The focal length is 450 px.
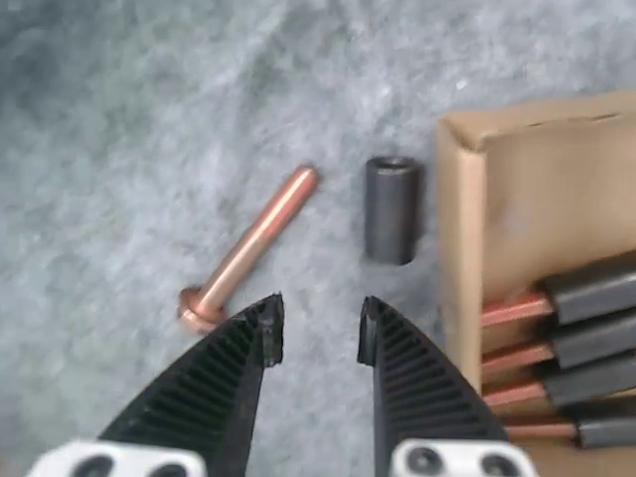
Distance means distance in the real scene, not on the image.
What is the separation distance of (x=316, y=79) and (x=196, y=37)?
0.04 meters

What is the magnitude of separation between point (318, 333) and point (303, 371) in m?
0.02

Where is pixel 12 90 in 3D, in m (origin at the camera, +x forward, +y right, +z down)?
(0.138, -0.098, -0.046)

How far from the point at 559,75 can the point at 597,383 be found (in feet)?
0.38

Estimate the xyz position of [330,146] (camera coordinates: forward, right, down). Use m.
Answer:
(0.148, 0.001, -0.031)

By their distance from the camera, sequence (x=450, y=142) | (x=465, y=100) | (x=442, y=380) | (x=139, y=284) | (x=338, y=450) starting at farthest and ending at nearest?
(x=338, y=450)
(x=139, y=284)
(x=465, y=100)
(x=450, y=142)
(x=442, y=380)

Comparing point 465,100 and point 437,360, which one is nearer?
point 437,360

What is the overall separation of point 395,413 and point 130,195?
0.12 m

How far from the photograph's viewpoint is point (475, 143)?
0.11m

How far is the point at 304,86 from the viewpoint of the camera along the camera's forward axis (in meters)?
0.14

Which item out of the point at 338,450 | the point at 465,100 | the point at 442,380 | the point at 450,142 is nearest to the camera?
the point at 442,380

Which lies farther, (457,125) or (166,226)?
(166,226)

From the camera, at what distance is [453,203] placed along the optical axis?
124 mm

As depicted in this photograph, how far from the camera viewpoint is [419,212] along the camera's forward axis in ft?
0.52

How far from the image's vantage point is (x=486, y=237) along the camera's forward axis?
16.2 centimetres

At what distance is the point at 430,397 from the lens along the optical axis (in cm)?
9.1

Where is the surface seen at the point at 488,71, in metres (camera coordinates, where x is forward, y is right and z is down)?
(0.141, 0.050, -0.053)

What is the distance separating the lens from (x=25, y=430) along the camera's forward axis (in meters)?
0.20

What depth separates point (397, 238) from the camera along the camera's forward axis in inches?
5.79

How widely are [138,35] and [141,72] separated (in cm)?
1.0

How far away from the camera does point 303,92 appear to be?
141 millimetres

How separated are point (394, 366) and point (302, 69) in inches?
3.62
